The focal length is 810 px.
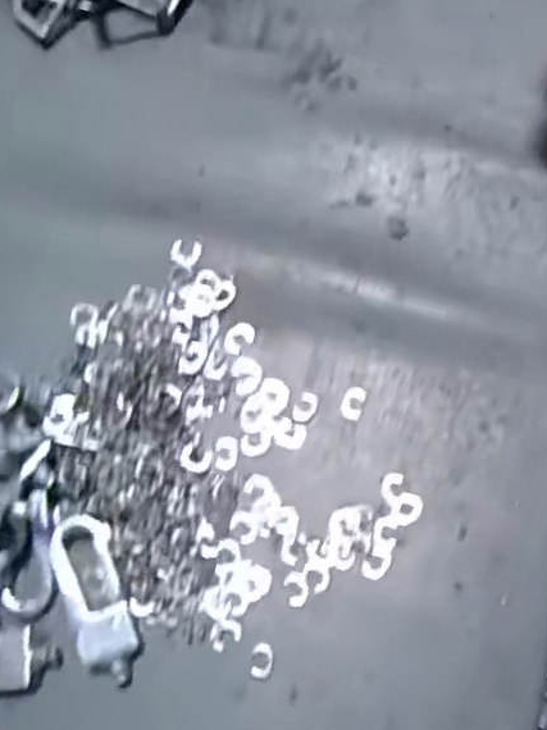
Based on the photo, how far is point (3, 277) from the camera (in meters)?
0.251

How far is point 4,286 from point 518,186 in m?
0.155

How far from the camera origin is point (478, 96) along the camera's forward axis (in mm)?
258

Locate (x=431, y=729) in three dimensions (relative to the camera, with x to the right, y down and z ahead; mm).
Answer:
(39, 91, 191)

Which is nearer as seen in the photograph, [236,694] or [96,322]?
[236,694]

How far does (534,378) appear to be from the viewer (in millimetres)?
226

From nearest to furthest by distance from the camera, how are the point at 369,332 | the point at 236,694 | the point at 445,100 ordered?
the point at 236,694 < the point at 369,332 < the point at 445,100

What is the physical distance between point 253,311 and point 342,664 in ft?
0.331

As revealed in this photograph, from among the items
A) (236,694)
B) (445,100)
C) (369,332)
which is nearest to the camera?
(236,694)

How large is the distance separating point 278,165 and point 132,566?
12.7cm

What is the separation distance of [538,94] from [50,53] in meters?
0.153

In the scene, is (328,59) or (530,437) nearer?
(530,437)

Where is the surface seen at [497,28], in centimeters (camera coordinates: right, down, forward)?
(7.1, -10.5, 26.4)

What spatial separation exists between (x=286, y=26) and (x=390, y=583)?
17.8 centimetres

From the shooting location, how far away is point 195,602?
0.210 meters

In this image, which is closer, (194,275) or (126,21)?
(194,275)

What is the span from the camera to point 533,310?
9.14 inches

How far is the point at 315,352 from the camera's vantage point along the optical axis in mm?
232

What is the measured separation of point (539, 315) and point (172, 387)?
107mm

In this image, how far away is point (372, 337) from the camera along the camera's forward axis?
0.231 metres

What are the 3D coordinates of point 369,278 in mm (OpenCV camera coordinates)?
(28, -25, 238)

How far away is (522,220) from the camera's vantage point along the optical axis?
0.796ft

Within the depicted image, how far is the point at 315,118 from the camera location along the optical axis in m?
0.260
